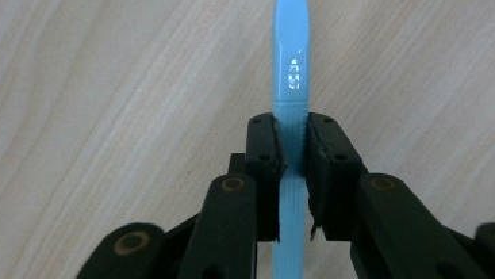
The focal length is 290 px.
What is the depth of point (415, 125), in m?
0.129
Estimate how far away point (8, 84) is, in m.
0.129
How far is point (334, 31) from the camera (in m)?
0.125
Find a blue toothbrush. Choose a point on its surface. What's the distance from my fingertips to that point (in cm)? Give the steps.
Where the fingertips would meet: at (291, 136), depth ≈ 11.4 cm
Blue toothbrush: at (288, 56), depth ≈ 9.3 cm
Ahead = object depth − fingertip depth = 9.3 − 11.4 = -2.1 cm
Right of the fingertips ≈ -0.3 cm
Down from the fingertips ≈ -2.7 cm
Total distance = √(ahead² + right² + down²) = √((-2.1)² + (-0.3)² + (-2.7)²) = 3.4 cm
